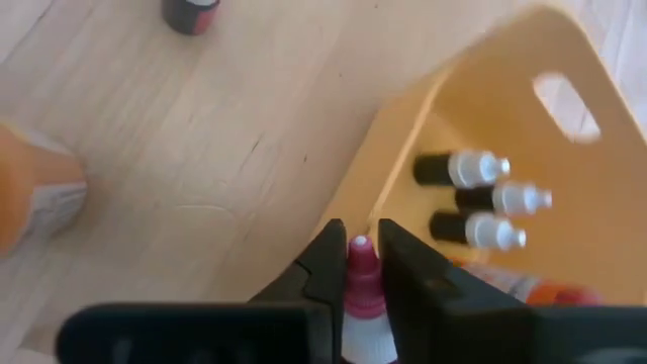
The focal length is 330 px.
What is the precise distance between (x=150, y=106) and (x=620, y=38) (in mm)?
438

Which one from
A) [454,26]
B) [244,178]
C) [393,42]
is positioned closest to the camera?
[244,178]

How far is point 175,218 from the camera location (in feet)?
0.419

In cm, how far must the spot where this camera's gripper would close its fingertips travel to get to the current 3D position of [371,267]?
2.1

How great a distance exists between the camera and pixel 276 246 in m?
0.148

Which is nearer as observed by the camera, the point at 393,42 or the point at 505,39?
the point at 505,39

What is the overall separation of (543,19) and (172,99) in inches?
6.02

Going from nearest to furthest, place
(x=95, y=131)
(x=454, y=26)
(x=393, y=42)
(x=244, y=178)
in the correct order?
(x=95, y=131), (x=244, y=178), (x=393, y=42), (x=454, y=26)

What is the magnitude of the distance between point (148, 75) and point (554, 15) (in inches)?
6.38

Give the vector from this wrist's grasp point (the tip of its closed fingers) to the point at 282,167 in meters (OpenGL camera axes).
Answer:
(-0.029, 0.026, -0.041)

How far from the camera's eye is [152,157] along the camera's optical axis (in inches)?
4.87

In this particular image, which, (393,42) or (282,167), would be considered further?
(393,42)

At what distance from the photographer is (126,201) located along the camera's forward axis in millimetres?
120

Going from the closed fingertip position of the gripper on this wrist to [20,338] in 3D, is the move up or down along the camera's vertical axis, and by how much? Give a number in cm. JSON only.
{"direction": "down", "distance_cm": 3.1}

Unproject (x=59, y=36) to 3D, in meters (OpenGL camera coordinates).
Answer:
(-0.089, 0.049, -0.110)

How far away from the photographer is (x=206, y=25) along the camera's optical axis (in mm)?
130

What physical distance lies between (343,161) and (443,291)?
11.0cm

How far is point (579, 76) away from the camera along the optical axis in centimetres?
14.9

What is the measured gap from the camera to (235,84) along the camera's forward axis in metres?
0.140

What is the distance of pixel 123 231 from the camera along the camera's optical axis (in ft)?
0.391

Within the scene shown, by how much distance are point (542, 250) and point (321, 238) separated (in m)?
0.154

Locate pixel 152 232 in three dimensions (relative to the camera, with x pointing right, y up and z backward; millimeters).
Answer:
(-65, -18, -124)

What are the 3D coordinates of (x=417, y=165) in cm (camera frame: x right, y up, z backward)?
(5.2, 1.0, -18.4)

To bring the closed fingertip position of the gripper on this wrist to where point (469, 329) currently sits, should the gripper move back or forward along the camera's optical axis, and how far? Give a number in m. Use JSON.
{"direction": "back", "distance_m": 0.060}

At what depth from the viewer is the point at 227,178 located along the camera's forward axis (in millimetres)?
138

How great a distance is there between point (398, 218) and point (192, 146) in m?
0.112

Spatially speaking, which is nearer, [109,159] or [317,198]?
[109,159]
